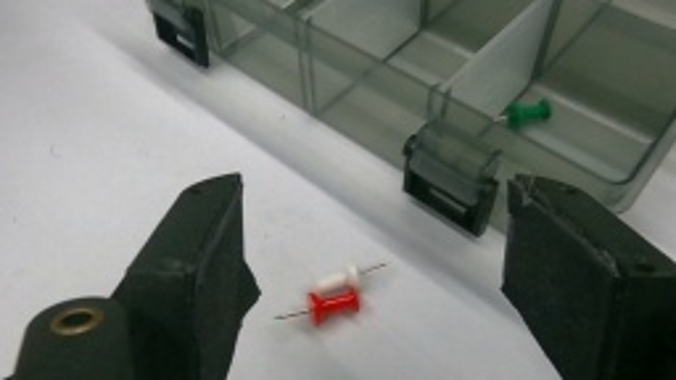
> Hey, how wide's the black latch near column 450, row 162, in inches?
The black latch near column 450, row 162: about 1.0 in.
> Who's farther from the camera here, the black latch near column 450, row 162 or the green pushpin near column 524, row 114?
The green pushpin, it's more distant.
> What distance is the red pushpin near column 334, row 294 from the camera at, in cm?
15.6 cm from the camera.
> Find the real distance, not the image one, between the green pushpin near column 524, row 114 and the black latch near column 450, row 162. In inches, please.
Best guess: 2.2 in.
